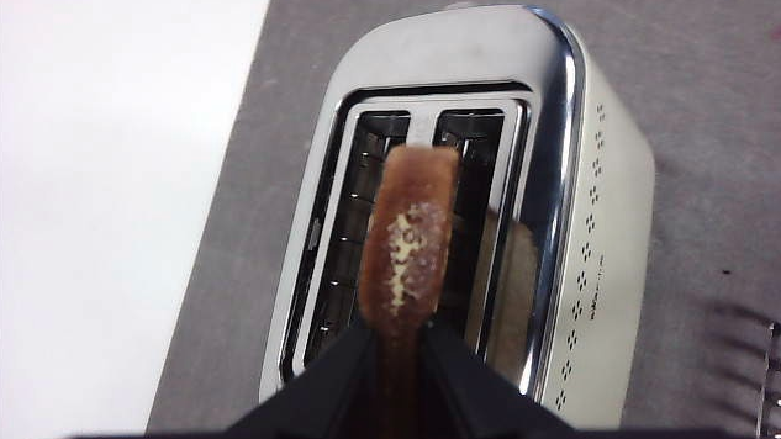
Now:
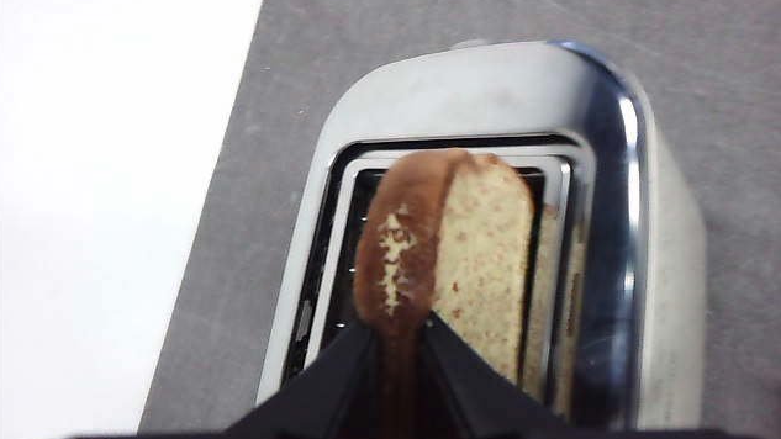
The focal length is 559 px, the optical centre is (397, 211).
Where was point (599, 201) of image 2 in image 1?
[543, 135]
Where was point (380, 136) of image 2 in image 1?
[377, 84]
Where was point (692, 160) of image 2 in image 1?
[656, 112]
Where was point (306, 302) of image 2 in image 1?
[316, 221]
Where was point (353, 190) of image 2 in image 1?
[355, 130]
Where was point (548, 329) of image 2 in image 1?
[499, 233]
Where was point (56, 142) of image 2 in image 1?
[95, 90]
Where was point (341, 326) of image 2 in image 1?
[344, 239]
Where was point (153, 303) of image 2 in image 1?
[182, 239]
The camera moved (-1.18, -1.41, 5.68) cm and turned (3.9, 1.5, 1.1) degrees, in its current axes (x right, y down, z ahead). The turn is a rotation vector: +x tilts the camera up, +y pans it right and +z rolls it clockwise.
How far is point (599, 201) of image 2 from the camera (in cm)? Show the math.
Match in image 1: (543, 135)
Lens distortion: small
With the camera's turn undone = (543, 135) rotated by (-3.9, -1.5, -1.1) degrees = (525, 171)
Shift in x = 525 - 599 = -74 px
Pixels from centre = 525 - 397 = 128 px
Depth = (focal length · move right - pixels from centre · move ahead) / shift = (559 · (-1.18) - 128 · 5.68) / (-74) = (-659.62 - 727.04) / (-74) = -1386.66 / (-74) = 18.7 cm
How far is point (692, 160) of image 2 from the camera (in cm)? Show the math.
Match in image 1: (656, 112)
Lens distortion: small
With the camera's turn undone = (656, 112) rotated by (-3.9, -1.5, -1.1) degrees = (634, 147)
Shift in x = 634 - 692 = -58 px
Pixels from centre = 634 - 397 = 237 px
Depth = (focal length · move right - pixels from centre · move ahead) / shift = (559 · (-1.18) - 237 · 5.68) / (-58) = (-659.62 - 1346.16) / (-58) = -2005.78 / (-58) = 34.6 cm
